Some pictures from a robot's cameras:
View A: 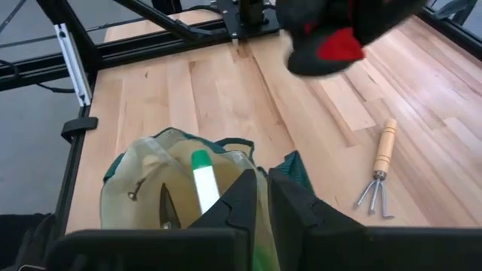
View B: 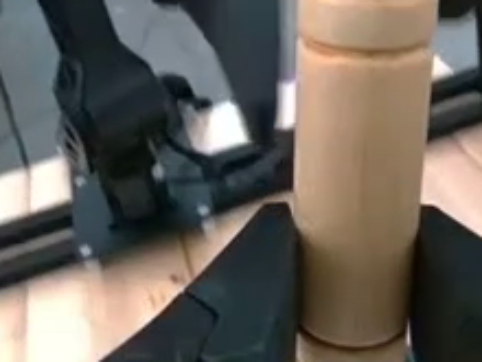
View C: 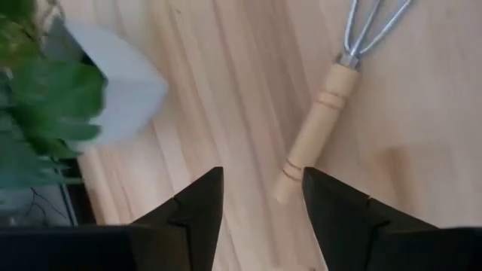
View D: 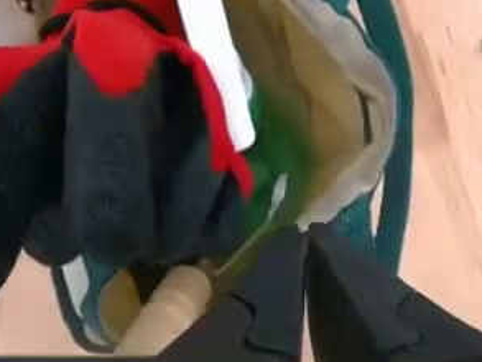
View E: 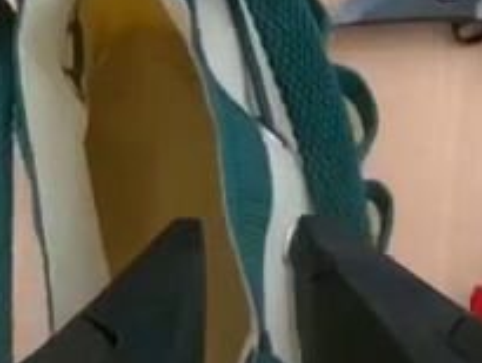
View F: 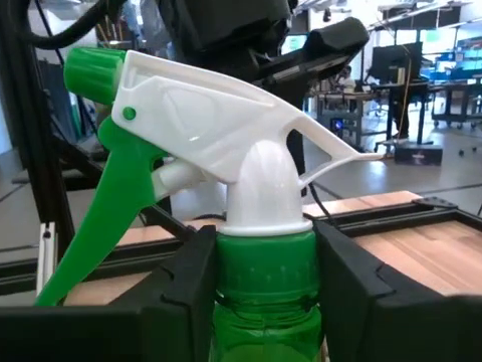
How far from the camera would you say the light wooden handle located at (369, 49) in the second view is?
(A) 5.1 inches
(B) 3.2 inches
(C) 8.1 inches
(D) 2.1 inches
(B)
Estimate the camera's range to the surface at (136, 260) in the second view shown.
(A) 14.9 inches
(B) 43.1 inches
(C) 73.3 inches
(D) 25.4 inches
(D)
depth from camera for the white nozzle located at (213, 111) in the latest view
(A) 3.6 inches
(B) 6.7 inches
(A)
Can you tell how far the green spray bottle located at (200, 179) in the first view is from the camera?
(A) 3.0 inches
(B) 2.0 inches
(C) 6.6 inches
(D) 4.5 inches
(C)
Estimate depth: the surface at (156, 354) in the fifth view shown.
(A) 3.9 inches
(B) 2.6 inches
(B)
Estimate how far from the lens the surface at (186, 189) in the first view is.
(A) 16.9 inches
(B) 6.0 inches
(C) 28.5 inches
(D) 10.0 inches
(D)
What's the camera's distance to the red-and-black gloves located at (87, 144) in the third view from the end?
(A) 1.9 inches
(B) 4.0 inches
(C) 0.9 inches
(B)
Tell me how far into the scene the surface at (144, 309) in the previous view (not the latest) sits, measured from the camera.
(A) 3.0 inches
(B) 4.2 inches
(A)
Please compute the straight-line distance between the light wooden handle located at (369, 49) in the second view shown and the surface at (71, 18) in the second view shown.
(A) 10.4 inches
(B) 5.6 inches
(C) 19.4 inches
(C)
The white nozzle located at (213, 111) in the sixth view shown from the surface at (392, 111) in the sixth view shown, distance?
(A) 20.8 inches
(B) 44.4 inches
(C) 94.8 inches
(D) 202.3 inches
(D)
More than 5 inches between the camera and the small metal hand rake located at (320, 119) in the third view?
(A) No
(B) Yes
(B)
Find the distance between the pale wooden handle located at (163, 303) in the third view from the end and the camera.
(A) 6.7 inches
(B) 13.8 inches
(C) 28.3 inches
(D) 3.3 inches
(A)
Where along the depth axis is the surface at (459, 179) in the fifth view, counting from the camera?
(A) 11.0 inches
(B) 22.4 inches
(A)
